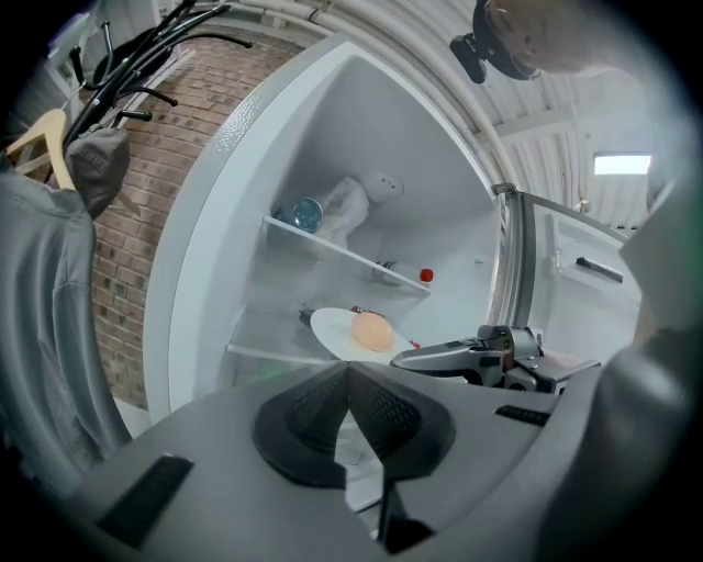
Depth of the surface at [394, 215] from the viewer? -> Approximately 49.5 cm
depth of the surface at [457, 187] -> Approximately 29.3 cm
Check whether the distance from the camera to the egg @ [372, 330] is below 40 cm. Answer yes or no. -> Yes
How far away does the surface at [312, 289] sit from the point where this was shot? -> Approximately 54.9 cm
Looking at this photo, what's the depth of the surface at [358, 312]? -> Approximately 39.5 cm
